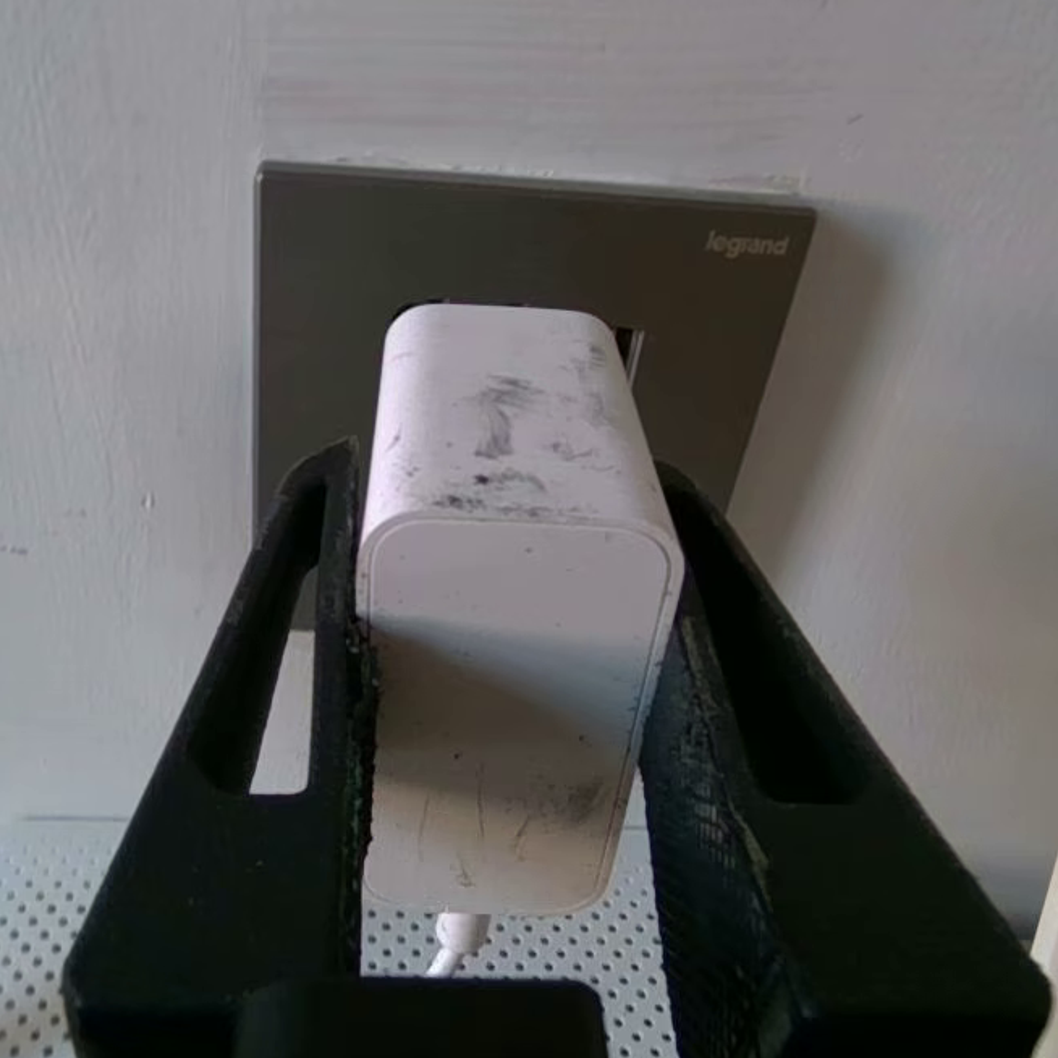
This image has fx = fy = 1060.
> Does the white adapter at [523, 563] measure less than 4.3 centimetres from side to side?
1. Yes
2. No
1. Yes
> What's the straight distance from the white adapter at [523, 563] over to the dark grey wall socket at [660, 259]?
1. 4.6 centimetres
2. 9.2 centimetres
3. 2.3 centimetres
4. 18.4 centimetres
2. 9.2 centimetres
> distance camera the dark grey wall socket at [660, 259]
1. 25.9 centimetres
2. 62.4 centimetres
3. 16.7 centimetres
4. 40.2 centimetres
3. 16.7 centimetres
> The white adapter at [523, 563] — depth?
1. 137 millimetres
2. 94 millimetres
2. 94 millimetres
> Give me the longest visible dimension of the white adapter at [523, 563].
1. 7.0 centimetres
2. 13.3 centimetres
1. 7.0 centimetres
